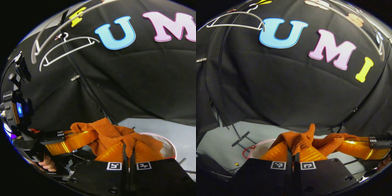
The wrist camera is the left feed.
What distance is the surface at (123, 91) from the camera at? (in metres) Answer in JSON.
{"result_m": 0.888}
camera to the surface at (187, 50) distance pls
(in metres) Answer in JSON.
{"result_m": 0.221}
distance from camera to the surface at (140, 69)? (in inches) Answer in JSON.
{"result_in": 21.7}
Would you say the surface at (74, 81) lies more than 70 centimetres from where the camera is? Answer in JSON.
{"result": true}
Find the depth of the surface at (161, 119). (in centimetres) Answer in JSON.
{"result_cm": 94.3}
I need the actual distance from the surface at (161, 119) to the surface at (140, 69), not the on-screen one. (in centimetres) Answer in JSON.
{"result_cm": 92.1}
